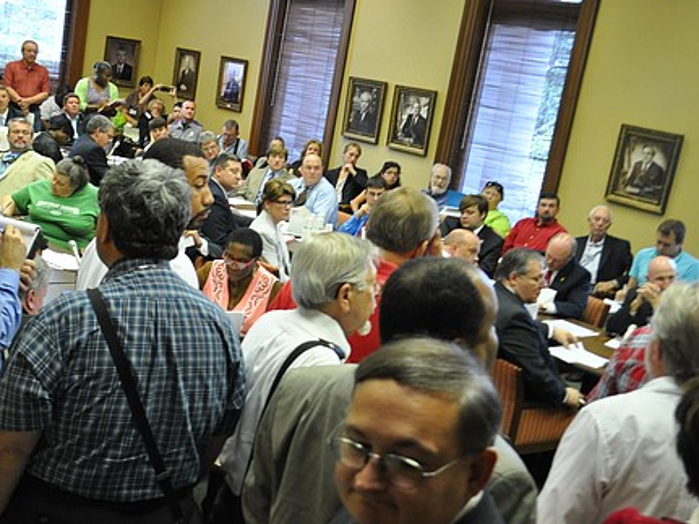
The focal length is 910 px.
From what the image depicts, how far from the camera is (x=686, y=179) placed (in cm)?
877

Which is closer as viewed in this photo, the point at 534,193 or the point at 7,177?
the point at 7,177

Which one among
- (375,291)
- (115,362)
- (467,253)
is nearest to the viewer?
(115,362)

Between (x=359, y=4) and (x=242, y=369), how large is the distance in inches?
408

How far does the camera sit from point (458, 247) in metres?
5.40

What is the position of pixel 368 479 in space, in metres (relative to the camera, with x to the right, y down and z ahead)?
(0.03, 0.34, 1.41)

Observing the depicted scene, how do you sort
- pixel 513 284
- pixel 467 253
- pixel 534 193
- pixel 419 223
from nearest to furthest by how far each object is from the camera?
pixel 419 223 → pixel 513 284 → pixel 467 253 → pixel 534 193

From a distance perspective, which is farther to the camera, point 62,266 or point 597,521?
point 62,266

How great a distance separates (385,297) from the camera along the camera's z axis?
2.24m

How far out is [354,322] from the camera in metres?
2.67

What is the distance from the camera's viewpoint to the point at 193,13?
14684mm

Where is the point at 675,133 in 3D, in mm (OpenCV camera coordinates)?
(3023, -1191, 8864)

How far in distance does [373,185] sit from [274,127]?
14.4 feet

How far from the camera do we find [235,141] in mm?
11973

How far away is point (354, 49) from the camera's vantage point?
12129 mm

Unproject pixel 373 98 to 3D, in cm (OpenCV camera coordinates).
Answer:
(30, -210, 1178)

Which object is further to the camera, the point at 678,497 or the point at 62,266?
the point at 62,266

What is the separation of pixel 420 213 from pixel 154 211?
56.1 inches

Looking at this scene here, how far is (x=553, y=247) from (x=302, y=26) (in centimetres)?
722

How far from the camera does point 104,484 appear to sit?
7.00 ft

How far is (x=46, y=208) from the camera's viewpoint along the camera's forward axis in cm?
508

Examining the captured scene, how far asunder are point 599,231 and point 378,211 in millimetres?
5436

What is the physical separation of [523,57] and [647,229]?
8.73ft
